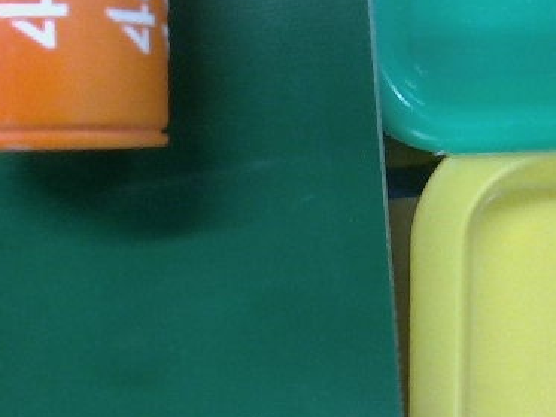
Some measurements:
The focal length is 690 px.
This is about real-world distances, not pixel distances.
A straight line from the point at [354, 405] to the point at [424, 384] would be 5 centimetres long.
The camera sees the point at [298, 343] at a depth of 15 centimetres.
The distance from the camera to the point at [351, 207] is 15 centimetres.
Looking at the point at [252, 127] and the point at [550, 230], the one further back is the point at [550, 230].
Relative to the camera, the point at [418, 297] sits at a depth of 19 centimetres.
